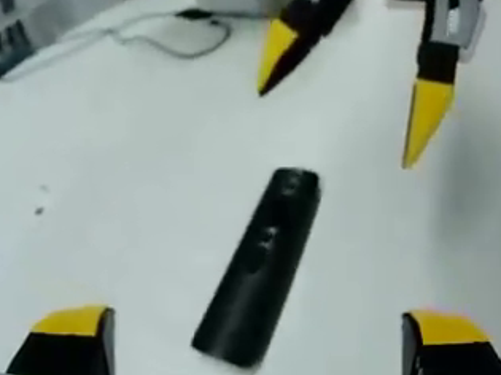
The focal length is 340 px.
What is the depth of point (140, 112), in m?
0.396
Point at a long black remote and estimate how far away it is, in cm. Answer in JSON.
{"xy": [236, 329], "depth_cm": 16.8}
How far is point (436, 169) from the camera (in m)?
0.253
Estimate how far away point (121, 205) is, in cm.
27.4
